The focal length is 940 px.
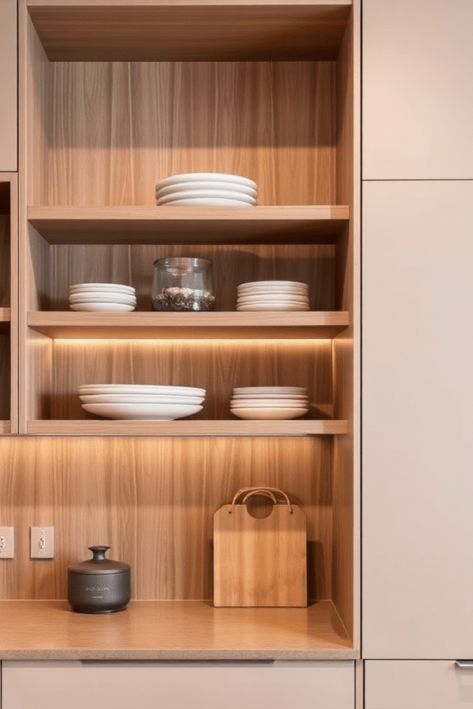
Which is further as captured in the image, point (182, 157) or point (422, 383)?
point (182, 157)

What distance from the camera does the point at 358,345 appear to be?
7.79 feet

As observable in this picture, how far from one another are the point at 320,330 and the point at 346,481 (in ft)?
1.46

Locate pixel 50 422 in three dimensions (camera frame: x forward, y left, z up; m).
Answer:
(2.46, 0.49, -0.18)

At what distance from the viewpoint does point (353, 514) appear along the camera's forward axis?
7.65 feet

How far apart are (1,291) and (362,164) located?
1.13m

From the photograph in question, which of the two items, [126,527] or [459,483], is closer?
[459,483]

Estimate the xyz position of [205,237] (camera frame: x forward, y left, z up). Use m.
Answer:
(2.74, 0.09, 0.33)

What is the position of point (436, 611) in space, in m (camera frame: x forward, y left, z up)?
(2.32, -0.50, -0.64)

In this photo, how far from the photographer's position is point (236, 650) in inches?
87.5

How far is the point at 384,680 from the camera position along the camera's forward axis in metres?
2.29

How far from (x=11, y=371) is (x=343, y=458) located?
892 mm

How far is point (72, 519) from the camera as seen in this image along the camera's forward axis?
9.13ft

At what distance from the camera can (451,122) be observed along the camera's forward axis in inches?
95.2

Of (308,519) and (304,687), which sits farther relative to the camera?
(308,519)

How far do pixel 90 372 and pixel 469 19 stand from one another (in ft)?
4.58

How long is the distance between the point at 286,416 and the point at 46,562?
0.87 m

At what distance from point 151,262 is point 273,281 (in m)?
0.46

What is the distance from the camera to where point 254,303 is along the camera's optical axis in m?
2.54

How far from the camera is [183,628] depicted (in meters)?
2.41

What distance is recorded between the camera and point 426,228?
240cm
